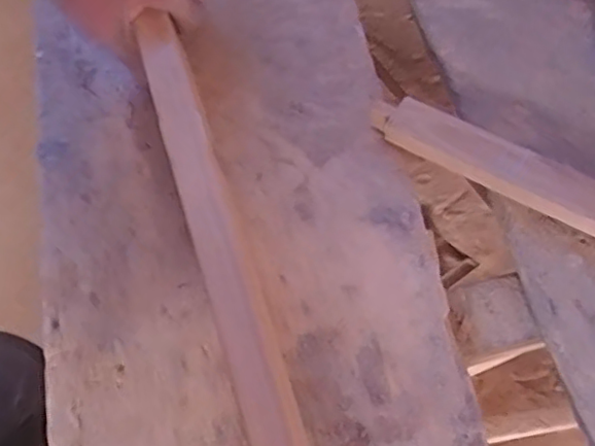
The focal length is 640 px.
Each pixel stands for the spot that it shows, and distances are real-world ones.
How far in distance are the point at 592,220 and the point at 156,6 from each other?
403 mm

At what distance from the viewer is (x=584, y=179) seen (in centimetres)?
49.7

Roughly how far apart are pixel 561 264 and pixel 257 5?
398mm

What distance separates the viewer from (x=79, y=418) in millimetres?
484

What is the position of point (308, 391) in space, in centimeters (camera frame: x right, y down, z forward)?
(0.9, 12.4, 46.9)

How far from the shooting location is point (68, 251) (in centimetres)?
55.0

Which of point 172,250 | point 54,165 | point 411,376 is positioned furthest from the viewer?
point 54,165

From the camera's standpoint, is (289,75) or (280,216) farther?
(289,75)

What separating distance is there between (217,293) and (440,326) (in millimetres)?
168

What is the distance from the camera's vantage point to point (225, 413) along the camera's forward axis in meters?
0.47

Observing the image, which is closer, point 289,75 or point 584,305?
point 584,305

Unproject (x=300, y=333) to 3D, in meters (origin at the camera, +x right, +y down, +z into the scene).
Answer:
(0.003, 0.085, 0.493)

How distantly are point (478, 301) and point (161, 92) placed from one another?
31.1 centimetres

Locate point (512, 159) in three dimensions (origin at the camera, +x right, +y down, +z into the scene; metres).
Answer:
(0.177, -0.053, 0.512)

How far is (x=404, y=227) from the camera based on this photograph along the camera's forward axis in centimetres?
52.2

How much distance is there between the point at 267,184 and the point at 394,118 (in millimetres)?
123

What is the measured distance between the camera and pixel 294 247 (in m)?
0.52

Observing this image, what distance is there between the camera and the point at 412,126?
0.55 meters

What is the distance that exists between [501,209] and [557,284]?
82 millimetres

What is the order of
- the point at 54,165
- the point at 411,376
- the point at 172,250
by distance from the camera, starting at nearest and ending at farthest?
the point at 411,376
the point at 172,250
the point at 54,165

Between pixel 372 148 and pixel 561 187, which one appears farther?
pixel 372 148

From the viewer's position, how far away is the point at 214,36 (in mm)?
646

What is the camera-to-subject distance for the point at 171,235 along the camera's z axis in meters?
0.53
